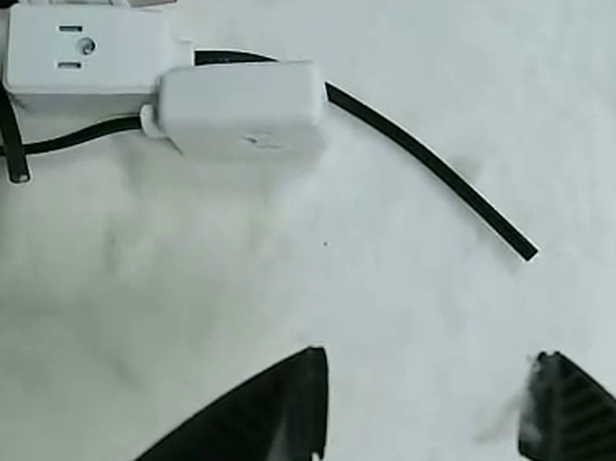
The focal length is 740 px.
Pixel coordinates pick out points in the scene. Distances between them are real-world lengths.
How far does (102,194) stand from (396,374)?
0.106 meters

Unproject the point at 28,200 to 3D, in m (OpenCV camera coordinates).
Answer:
(-0.085, -0.009, 0.237)

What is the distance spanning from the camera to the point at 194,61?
0.785 feet

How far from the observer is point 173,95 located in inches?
8.67

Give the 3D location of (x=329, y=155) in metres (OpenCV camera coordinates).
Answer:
(0.007, -0.024, 0.237)

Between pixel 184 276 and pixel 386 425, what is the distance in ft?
0.251

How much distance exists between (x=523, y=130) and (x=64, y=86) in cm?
14.1

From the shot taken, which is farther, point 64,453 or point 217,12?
point 217,12

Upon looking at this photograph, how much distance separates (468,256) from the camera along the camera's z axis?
0.750 ft

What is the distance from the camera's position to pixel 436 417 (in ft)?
0.718

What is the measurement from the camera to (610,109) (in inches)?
9.30

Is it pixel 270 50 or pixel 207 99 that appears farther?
pixel 270 50

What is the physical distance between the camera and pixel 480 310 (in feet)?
0.738

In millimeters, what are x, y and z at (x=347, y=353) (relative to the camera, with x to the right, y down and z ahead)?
(12, 38, 224)

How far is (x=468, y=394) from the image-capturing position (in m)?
0.220

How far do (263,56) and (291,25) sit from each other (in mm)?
14

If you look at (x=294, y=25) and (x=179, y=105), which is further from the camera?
(x=294, y=25)

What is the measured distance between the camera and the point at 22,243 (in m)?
0.235

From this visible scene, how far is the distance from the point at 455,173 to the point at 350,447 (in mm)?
91

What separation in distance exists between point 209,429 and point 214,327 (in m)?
0.121

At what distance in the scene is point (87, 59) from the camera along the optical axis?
22.7cm
